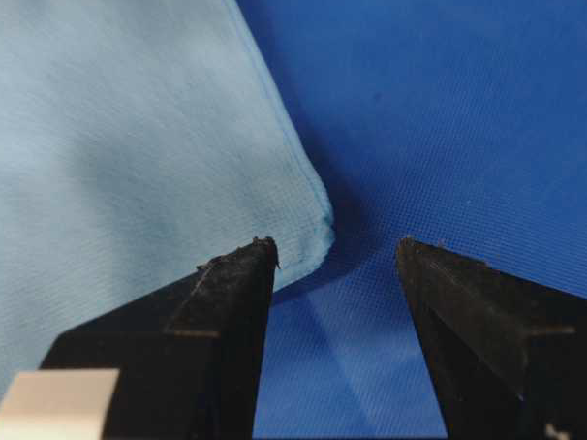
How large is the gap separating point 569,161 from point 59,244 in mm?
166

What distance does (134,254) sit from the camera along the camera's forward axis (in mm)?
199

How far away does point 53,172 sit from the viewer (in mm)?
204

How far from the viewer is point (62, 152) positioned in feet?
0.67

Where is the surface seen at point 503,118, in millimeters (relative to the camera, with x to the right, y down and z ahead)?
(70, -34, 210)

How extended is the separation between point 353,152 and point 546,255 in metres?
0.07

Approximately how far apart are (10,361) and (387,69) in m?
0.15

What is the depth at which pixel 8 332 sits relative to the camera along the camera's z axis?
0.629ft

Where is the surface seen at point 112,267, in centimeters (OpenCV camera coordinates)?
(-5.7, 1.5, 19.7)

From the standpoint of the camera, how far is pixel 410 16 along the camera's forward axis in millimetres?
219

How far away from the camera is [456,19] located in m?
0.22

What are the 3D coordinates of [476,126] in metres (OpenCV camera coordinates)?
(0.061, -0.031, 0.210)

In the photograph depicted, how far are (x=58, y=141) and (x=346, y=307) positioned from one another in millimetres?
108

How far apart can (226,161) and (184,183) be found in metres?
0.02

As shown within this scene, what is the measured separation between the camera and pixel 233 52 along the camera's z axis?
21.9 centimetres

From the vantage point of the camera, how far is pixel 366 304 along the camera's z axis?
200 millimetres

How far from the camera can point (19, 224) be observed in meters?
0.20

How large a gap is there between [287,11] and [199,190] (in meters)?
0.07
